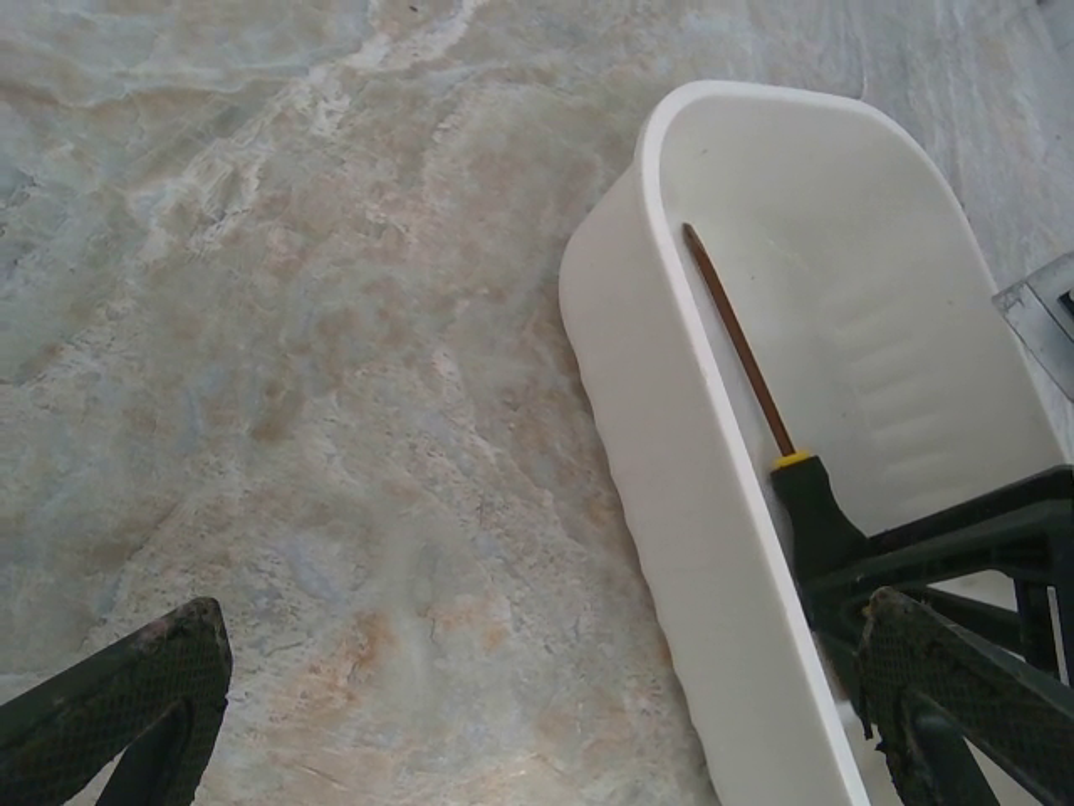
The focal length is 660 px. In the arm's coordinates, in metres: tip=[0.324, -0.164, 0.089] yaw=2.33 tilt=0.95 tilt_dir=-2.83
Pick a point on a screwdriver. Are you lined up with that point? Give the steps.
Screwdriver: at (813, 502)
Going straight down, the gripper lands at: (371, 637)
Error right in the picture ≈ 0.150 m
Error up in the picture ≈ 0.044 m
Picture right, in the arm's axes = (cos(yaw), sin(yaw)) = (cos(2.33), sin(2.33)) = (-0.688, 0.725)
Picture up, in the arm's axes = (-sin(yaw), cos(yaw)) = (-0.725, -0.688)
Move = error right × picture right + error up × picture up = 0.150 × (-0.688, 0.725) + 0.044 × (-0.725, -0.688) = (-0.135, 0.078) m
Goal = tip + move = (0.324, -0.164) + (-0.135, 0.078) = (0.189, -0.086) m
Length of the move = √((-0.135)² + 0.078²) = 0.156 m
Lined up (within 0.02 m)? 0.156 ≥ 0.02, so no
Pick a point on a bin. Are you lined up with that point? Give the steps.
Bin: at (655, 435)
Going straight down, the gripper lands at: (371, 637)
Error right in the picture ≈ 0.064 m
Error up in the picture ≈ 0.051 m
Picture right, in the arm's axes = (cos(yaw), sin(yaw)) = (cos(2.33), sin(2.33)) = (-0.688, 0.725)
Picture up, in the arm's axes = (-sin(yaw), cos(yaw)) = (-0.725, -0.688)
Move = error right × picture right + error up × picture up = 0.064 × (-0.688, 0.725) + 0.051 × (-0.725, -0.688) = (-0.081, 0.011) m
Goal = tip + move = (0.324, -0.164) + (-0.081, 0.011) = (0.243, -0.153) m
Length of the move = √((-0.081)² + 0.011²) = 0.082 m
Lined up (within 0.02 m)? 0.082 ≥ 0.02, so no
